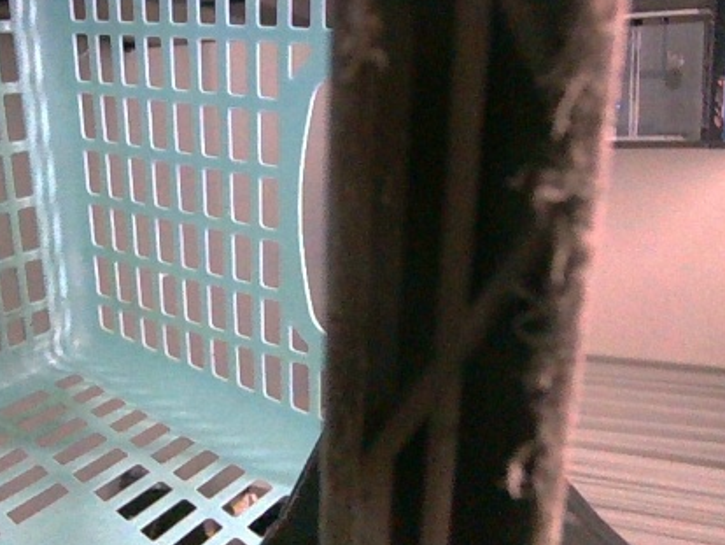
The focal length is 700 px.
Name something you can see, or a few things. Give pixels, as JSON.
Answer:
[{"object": "brown handle", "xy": [457, 148]}]

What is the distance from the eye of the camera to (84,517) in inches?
11.05

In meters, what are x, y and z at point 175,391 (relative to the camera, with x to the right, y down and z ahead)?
(-0.092, 0.058, 0.344)

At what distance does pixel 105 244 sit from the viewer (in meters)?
0.35

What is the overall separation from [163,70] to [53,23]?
2.55 inches

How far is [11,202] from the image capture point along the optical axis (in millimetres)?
332

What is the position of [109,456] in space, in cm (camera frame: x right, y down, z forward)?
(-11.1, 8.1, 30.8)

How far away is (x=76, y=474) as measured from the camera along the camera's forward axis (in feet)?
0.98

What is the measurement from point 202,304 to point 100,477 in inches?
3.43

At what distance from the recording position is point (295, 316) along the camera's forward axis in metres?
0.30

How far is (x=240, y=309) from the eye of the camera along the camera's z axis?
1.054 ft

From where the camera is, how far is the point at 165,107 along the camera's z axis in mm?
300

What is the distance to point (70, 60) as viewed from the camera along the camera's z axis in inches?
12.46

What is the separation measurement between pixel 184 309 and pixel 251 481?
8.8 centimetres

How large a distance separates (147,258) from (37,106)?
9.1cm
